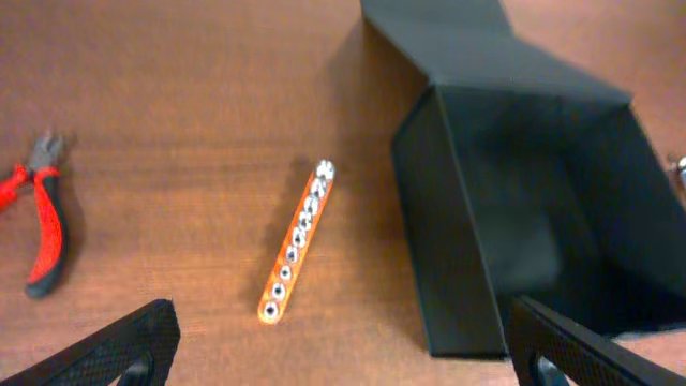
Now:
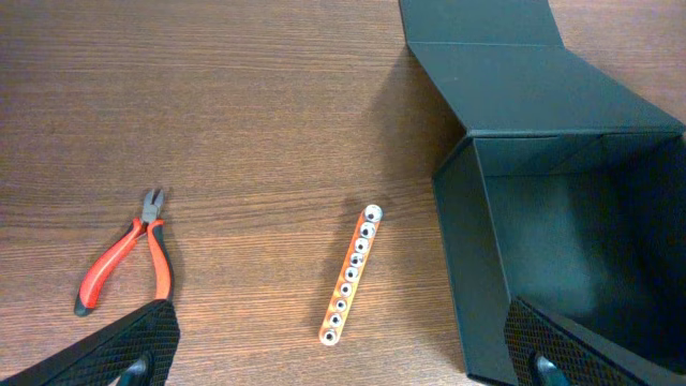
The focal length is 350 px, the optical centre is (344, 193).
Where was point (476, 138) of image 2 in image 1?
[440, 88]
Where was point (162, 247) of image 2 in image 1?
[55, 204]
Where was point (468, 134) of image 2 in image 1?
[432, 81]
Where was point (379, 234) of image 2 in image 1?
[332, 199]
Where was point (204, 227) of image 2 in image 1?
[116, 183]
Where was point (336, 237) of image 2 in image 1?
[281, 201]
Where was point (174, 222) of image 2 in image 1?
[75, 175]
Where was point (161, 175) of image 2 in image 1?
[63, 119]
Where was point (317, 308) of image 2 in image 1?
[257, 280]
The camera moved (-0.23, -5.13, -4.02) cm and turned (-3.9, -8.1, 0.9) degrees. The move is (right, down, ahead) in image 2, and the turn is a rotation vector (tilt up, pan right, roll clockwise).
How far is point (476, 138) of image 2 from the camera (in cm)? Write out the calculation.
In image 1: (440, 88)
Lens distortion: small
Corrected for the turn = (440, 88) rotated by (3.9, 8.1, -0.9) degrees = (497, 53)
Disparity in y = 53 - 138 = -85 px
Pixels from centre = 53 - 193 = -140 px
Depth = (focal length × move down - pixels from centre × move ahead) / disparity = (350 × (-5.13) - (-140) × (-4.02)) / (-85) = (-1795.5 - 562.8) / (-85) = -2358.3 / (-85) = 27.7 cm
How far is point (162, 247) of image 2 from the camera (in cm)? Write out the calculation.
In image 1: (55, 204)
Lens distortion: small
Corrected for the turn = (55, 204) rotated by (3.9, 8.1, -0.9) degrees = (130, 184)
Disparity in y = 184 - 247 = -63 px
Pixels from centre = 184 - 193 = -9 px
Depth = (focal length × move down - pixels from centre × move ahead) / disparity = (350 × (-5.13) - (-9) × (-4.02)) / (-63) = (-1795.5 - 36.18) / (-63) = -1831.68 / (-63) = 29.1 cm
